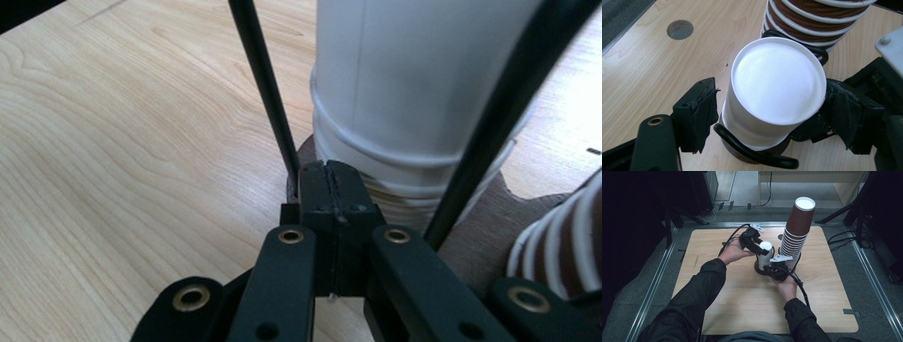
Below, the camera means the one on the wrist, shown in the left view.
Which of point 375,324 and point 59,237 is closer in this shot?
point 375,324

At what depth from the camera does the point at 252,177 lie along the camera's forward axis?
0.19 meters

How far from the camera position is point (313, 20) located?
27.3 cm

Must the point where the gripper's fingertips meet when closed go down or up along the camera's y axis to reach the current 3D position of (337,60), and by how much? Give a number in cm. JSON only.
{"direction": "up", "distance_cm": 3.7}

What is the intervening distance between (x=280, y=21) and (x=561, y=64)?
0.710ft

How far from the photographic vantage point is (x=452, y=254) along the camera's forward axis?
0.13 meters

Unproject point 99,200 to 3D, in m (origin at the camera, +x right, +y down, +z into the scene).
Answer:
(-0.125, 0.018, 0.191)

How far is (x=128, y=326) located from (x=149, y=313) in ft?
0.39

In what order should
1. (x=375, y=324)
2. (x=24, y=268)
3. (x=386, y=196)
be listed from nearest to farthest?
(x=375, y=324), (x=386, y=196), (x=24, y=268)

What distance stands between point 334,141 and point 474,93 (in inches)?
1.50

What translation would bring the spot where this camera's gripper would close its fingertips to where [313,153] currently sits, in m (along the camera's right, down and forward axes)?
(-0.002, -0.016, 0.064)

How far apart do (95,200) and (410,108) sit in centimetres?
19.4

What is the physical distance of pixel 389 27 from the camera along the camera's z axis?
0.07m

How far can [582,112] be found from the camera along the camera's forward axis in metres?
0.18

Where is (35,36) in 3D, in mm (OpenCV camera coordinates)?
(-280, -141, 324)

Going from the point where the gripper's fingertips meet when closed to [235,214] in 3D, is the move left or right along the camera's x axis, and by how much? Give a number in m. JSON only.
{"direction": "left", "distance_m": 0.045}

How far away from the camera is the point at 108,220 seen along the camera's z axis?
18.1cm

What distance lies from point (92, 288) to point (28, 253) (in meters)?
0.05

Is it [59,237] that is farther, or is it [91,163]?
[91,163]

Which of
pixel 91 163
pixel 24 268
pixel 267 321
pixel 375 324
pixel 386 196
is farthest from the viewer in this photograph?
pixel 91 163

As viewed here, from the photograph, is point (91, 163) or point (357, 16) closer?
point (357, 16)

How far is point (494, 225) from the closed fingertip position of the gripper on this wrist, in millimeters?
85

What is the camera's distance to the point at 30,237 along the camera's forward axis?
18.2 cm

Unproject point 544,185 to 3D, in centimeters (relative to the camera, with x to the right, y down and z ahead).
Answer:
(12.6, 0.8, 15.8)

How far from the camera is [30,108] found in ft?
0.83

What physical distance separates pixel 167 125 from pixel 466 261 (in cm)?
20.2

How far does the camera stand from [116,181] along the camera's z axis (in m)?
0.20
